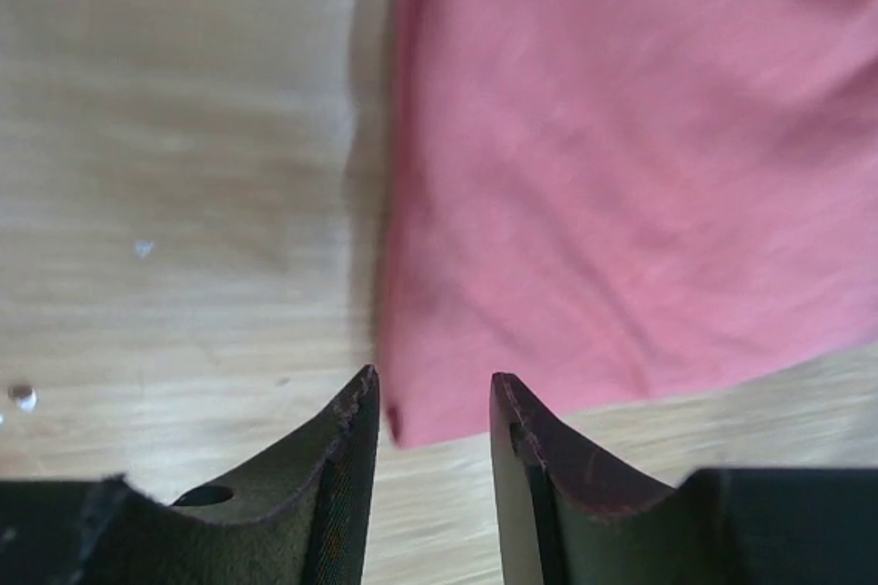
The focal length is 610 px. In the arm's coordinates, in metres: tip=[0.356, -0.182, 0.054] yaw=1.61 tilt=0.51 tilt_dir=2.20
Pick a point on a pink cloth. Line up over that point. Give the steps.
Pink cloth: pixel (672, 178)
Where the gripper would land: (381, 298)
Gap right in the picture ≈ 0.094 m
Gap up in the picture ≈ 0.026 m
Picture right, in the arm's axes = (cos(yaw), sin(yaw)) = (cos(1.61), sin(1.61)) = (-0.039, 0.999)
Picture up, in the arm's axes = (-sin(yaw), cos(yaw)) = (-0.999, -0.039)
Move = gap right * picture right + gap up * picture up = 0.094 * (-0.039, 0.999) + 0.026 * (-0.999, -0.039) = (-0.030, 0.093) m
Target = tip + move = (0.356, -0.182) + (-0.030, 0.093) = (0.326, -0.089) m
Length of the move = sqrt((-0.030)^2 + 0.093^2) = 0.098 m
Lined up already (within 0.02 m)? 0.098 >= 0.02, so no
